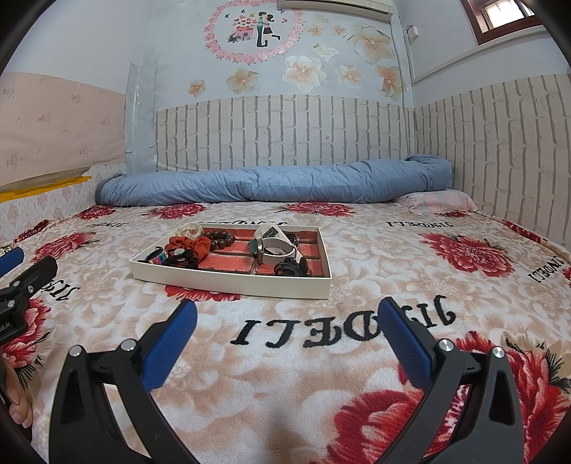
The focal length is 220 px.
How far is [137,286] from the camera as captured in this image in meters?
0.30

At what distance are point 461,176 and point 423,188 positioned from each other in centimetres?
28.8

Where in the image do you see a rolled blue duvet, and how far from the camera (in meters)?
[275,184], 0.953 meters

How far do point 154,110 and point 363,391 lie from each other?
5.841 ft

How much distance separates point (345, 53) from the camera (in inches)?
42.62

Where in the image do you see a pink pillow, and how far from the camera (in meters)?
(441, 200), 0.808 meters

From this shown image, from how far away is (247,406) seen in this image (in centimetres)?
13.3

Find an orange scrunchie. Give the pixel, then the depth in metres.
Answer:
(191, 245), 0.391 metres

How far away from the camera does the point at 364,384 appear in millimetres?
148

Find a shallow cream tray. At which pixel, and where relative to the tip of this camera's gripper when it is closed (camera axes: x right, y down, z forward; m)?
(228, 280), offset (-0.080, 0.028, 0.163)

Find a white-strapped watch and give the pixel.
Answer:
(278,250)

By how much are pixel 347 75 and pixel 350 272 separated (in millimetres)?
1401

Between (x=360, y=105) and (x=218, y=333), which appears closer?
(x=218, y=333)

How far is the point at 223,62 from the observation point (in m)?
1.11

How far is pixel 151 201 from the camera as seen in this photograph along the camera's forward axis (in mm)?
941

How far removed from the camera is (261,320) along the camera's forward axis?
250mm

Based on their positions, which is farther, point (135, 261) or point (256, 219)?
point (256, 219)

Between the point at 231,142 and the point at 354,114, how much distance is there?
0.82 metres

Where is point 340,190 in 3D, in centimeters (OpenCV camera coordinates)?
(24.0, -19.2, 93.2)

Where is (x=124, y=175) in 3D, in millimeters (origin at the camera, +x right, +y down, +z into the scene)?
(-1124, -412, 1191)

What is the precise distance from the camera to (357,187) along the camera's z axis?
0.93 meters

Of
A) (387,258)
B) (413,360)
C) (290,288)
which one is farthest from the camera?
(387,258)
